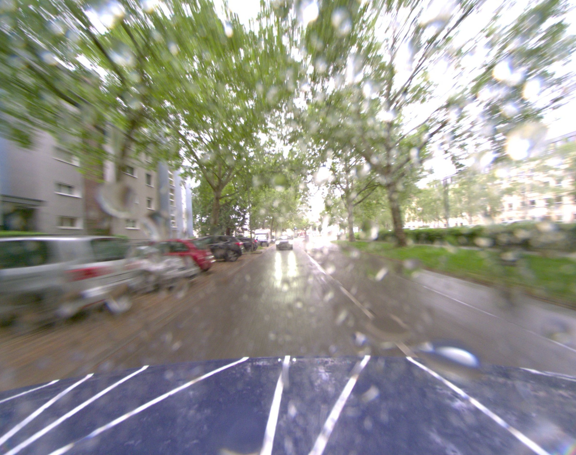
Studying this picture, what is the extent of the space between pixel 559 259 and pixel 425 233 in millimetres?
15392

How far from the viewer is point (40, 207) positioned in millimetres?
17354

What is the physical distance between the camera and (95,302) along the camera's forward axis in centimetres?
420

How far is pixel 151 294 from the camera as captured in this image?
6.35 metres

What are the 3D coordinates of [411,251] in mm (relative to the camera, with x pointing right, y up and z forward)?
(9138, -1772, 17421)

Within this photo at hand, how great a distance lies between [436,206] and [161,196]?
1898 inches

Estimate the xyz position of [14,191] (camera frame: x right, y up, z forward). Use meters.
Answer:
(-19.95, 2.64, 17.46)

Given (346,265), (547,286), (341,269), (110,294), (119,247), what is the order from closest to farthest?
(110,294)
(119,247)
(547,286)
(341,269)
(346,265)

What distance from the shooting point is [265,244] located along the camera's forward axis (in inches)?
1353

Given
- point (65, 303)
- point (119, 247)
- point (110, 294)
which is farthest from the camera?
point (119, 247)

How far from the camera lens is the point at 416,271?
421 inches

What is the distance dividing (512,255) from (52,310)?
1094cm

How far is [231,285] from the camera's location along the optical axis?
26.5 feet

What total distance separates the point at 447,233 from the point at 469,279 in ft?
50.0

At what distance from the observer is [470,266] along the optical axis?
30.9ft

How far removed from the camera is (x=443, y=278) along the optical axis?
8.53 metres

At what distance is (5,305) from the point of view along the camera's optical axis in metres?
3.86

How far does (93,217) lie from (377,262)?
2388cm

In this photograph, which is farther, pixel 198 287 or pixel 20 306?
pixel 198 287

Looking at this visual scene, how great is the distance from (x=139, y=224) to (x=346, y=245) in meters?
24.5

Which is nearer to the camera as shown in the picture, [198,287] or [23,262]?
[23,262]

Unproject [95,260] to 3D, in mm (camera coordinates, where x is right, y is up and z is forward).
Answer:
(-4328, -747, 5299)

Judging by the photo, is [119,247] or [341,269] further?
[341,269]
